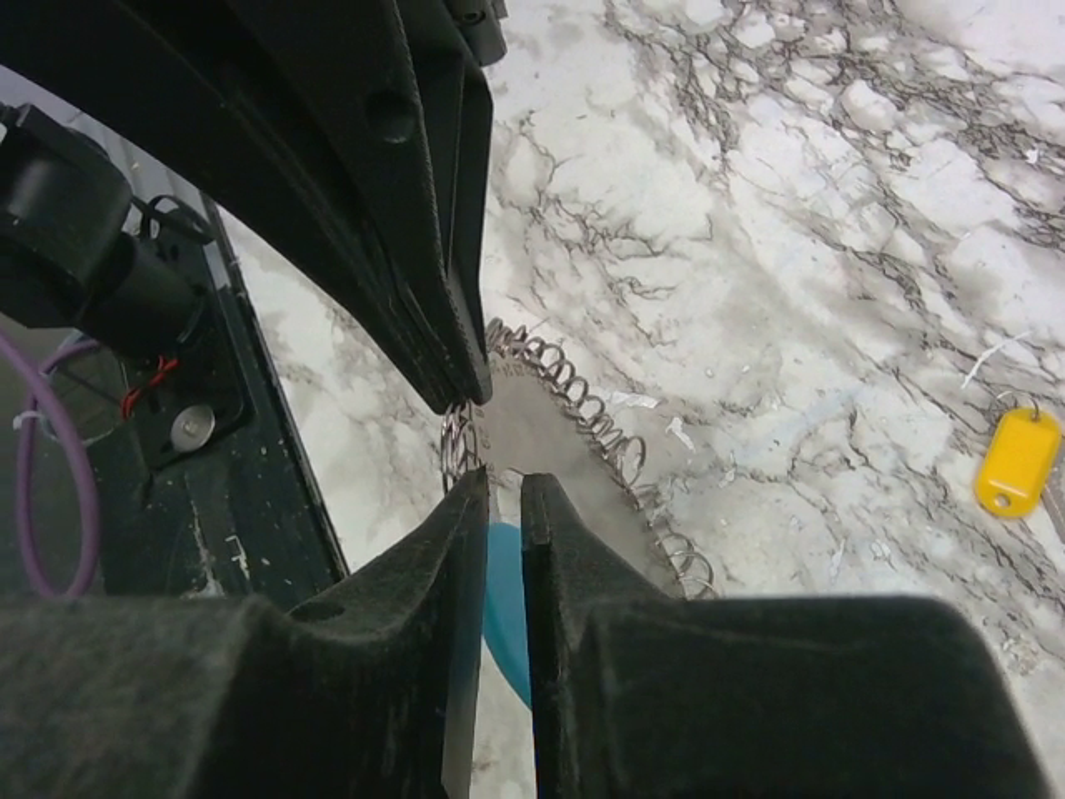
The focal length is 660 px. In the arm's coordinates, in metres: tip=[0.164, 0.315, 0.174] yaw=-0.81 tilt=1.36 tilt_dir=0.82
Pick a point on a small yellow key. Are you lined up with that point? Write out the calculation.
Small yellow key: at (1019, 461)
Going straight down, the gripper lands at: (611, 603)
Error right in the picture ≈ 0.171 m
Error up in the picture ≈ 0.043 m
Picture right, in the arm's axes = (cos(yaw), sin(yaw)) = (cos(-0.81), sin(-0.81)) = (0.689, -0.724)
Picture up, in the arm's axes = (-sin(yaw), cos(yaw)) = (0.724, 0.689)
Move = error right * picture right + error up * picture up = 0.171 * (0.689, -0.724) + 0.043 * (0.724, 0.689) = (0.149, -0.094) m
Goal = tip + move = (0.164, 0.315) + (0.149, -0.094) = (0.313, 0.221) m
Distance to move = sqrt(0.149^2 + (-0.094)^2) = 0.176 m
Lined up (within 0.02 m)? 0.176 >= 0.02, so no
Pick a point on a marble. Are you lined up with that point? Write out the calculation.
Marble: at (777, 217)
Going straight down, the gripper lands at: (611, 603)
Error right in the picture ≈ 0.103 m
Error up in the picture ≈ 0.189 m
Picture right, in the arm's axes = (cos(yaw), sin(yaw)) = (cos(-0.81), sin(-0.81)) = (0.689, -0.724)
Picture up, in the arm's axes = (-sin(yaw), cos(yaw)) = (0.724, 0.689)
Move = error right * picture right + error up * picture up = 0.103 * (0.689, -0.724) + 0.189 * (0.724, 0.689) = (0.208, 0.056) m
Goal = tip + move = (0.164, 0.315) + (0.208, 0.056) = (0.372, 0.371) m
Distance to move = sqrt(0.208^2 + 0.056^2) = 0.215 m
Lined up (within 0.02 m)? 0.215 >= 0.02, so no
